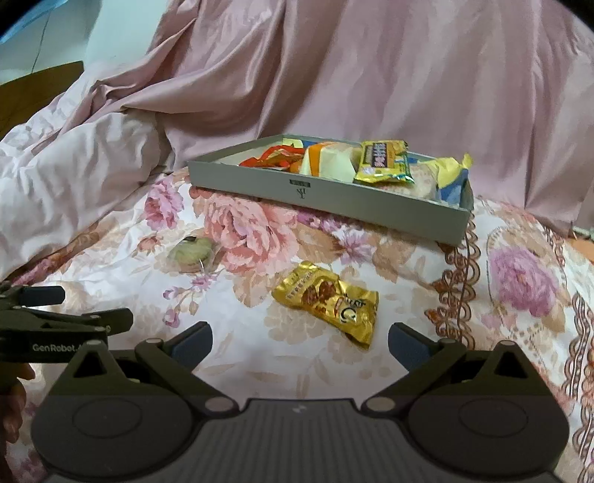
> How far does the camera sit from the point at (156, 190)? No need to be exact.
16 inches
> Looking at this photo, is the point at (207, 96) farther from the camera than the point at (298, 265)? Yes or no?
Yes
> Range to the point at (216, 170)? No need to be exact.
12 inches
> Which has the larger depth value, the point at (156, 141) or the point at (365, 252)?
The point at (156, 141)
